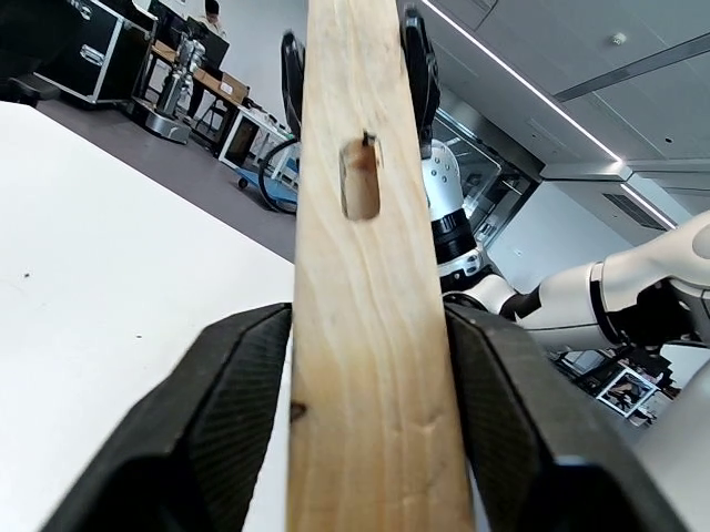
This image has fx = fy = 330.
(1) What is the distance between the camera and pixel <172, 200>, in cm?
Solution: 55.6 cm.
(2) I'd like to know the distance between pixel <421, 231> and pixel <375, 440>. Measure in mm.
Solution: 57 mm.
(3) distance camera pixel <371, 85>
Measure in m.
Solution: 0.117 m.
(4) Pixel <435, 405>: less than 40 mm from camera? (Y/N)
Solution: N.
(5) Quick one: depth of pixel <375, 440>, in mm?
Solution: 75 mm.
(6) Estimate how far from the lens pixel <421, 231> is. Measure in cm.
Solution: 9.6 cm.
